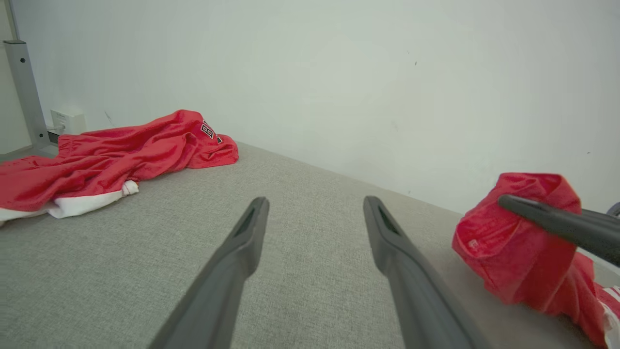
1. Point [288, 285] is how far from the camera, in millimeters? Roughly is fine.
About 210 mm.
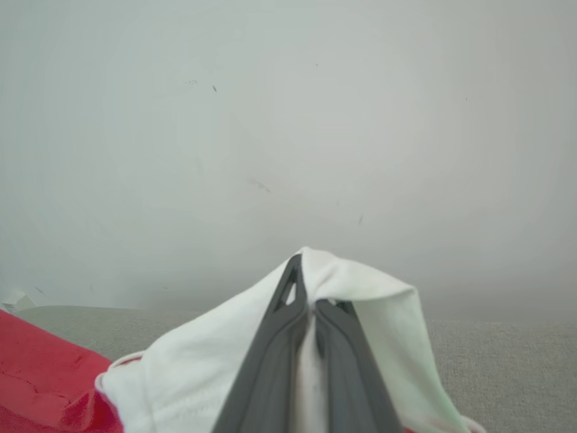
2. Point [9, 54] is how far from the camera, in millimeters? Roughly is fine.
About 567 mm.
